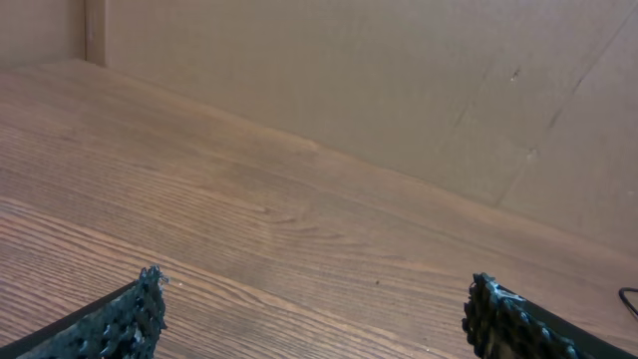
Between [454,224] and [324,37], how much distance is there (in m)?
0.375

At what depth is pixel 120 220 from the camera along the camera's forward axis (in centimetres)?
31.7

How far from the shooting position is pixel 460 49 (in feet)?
1.710

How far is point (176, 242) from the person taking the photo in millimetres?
315

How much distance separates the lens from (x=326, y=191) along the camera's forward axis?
1.581 feet

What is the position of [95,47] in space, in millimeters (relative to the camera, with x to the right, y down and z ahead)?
(-433, -256, 618)

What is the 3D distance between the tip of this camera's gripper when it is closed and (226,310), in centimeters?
20.6

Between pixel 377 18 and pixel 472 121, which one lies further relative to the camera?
pixel 472 121

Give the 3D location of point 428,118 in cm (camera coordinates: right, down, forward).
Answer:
(19.3, -11.1, 57.7)

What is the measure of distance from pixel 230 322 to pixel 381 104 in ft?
1.451

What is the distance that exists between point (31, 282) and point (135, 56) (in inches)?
19.55

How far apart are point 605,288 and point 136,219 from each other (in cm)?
65.7

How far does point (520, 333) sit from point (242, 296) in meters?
0.251

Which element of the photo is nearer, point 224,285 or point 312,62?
point 224,285

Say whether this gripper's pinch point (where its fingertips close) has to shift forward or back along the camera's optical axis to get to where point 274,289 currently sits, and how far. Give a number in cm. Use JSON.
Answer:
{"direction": "forward", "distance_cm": 20.9}

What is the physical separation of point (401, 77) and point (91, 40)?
0.589 meters

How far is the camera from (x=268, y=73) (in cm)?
58.3

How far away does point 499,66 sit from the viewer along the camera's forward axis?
523mm

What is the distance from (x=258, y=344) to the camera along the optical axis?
25.5 cm

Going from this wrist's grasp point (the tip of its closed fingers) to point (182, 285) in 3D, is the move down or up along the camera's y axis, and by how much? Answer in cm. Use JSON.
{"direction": "down", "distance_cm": 5.7}

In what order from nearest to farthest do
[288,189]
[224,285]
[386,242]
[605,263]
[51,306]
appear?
[51,306], [224,285], [386,242], [288,189], [605,263]

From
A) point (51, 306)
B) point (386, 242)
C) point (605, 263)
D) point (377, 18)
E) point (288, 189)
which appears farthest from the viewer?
point (605, 263)

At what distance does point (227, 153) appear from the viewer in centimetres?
49.2

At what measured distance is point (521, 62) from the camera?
1.694 feet

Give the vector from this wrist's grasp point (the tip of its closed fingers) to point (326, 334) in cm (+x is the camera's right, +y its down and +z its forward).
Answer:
(0.7, 10.0, 18.5)

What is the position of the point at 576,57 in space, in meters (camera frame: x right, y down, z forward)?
(0.402, -0.192, 0.502)

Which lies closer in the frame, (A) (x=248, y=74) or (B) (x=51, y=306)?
(B) (x=51, y=306)
